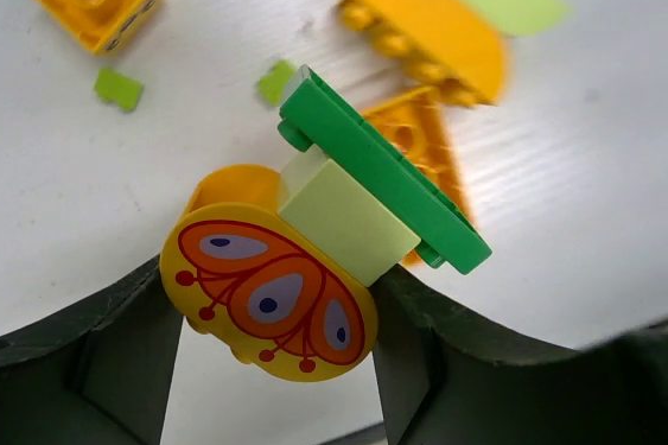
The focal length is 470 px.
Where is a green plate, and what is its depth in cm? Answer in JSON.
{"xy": [383, 172], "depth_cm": 10.5}
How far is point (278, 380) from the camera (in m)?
0.219
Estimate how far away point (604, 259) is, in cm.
21.0
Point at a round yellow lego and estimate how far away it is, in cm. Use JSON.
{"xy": [271, 297], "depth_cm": 11.3}
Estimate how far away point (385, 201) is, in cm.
10.7
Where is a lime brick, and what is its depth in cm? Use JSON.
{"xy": [348, 220], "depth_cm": 11.0}
